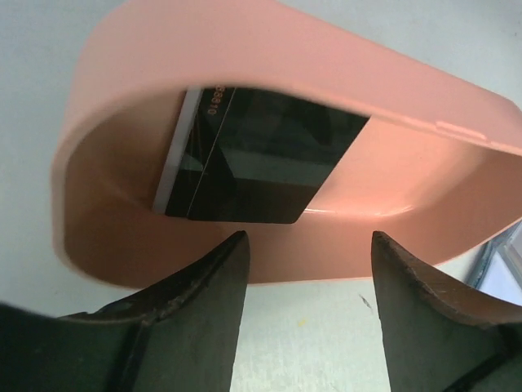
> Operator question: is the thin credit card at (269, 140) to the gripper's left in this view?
yes
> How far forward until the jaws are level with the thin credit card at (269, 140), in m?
Close to 0.010 m.
